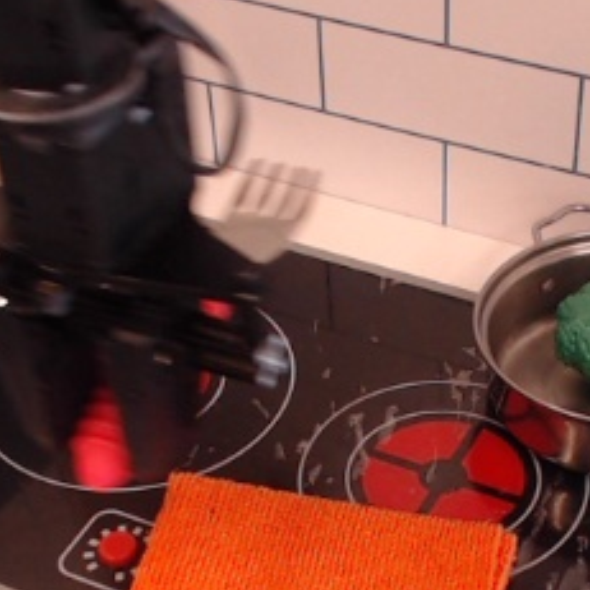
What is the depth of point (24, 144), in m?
0.353
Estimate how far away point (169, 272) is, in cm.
37.0
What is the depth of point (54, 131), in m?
0.338
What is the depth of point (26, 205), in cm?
36.6
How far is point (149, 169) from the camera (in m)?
0.374
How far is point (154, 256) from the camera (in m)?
0.375
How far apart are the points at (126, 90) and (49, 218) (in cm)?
3.9
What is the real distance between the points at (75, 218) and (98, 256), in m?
0.011
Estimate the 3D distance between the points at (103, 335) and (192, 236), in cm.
3.7
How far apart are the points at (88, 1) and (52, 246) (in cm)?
6.4
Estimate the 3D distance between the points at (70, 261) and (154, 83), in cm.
4.7
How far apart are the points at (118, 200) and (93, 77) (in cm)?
3.4
